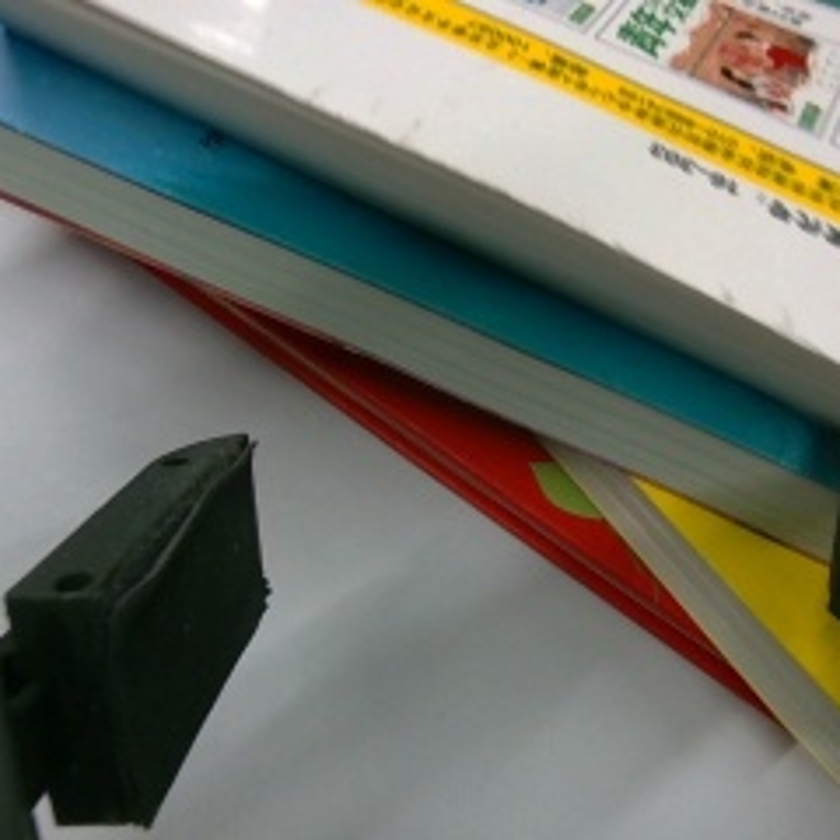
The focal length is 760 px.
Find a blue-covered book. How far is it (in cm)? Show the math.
Location: (26, 124)
Endpoints: (330, 338), (391, 216)
Span in pixels = √((391 - 330)² + (338 - 216)²) = 136 px
Actual span ≈ 2.2 cm
Distance from the camera = focal length · actual span / span in pixels = 760 · 2.2 / 136 = 12.3 cm
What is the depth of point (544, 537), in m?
0.136
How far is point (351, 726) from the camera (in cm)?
12.1
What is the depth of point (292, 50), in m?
0.105
